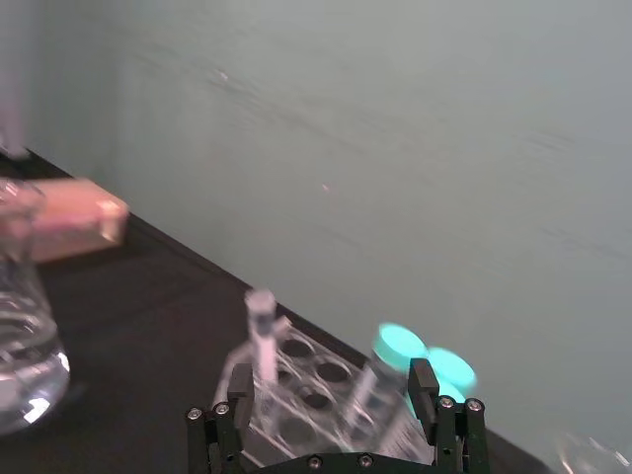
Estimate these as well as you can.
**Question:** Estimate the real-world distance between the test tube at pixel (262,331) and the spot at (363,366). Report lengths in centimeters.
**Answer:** 22.4cm

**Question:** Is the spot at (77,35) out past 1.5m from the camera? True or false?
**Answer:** false

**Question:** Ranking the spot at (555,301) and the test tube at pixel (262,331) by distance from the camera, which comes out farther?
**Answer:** the spot at (555,301)

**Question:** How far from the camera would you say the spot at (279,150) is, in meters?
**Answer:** 0.832m

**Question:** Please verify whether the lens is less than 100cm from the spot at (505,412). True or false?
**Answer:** true

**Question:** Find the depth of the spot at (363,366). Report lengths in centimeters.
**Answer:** 44.4cm

